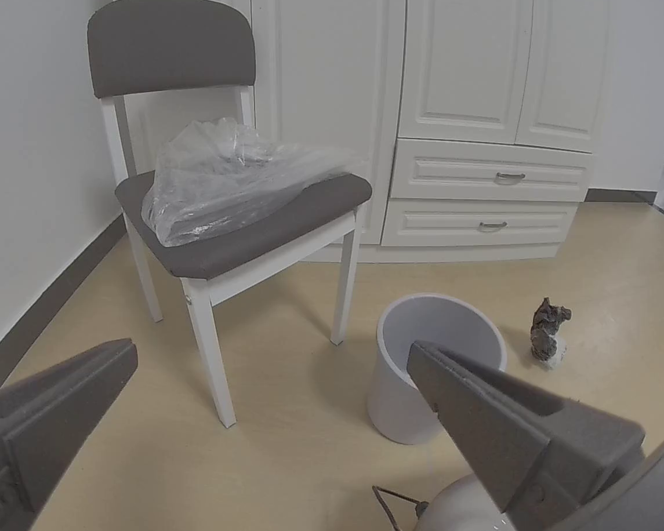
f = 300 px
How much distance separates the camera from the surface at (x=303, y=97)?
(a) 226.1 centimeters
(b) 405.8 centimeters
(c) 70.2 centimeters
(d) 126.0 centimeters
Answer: c
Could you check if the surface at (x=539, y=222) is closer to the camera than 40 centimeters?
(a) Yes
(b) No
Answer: b
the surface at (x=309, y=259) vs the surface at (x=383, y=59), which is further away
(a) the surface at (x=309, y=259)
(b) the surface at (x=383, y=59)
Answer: a
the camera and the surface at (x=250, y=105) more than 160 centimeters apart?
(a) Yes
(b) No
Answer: b
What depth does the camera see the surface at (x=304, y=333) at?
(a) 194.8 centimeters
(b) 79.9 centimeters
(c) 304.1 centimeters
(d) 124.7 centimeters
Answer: b
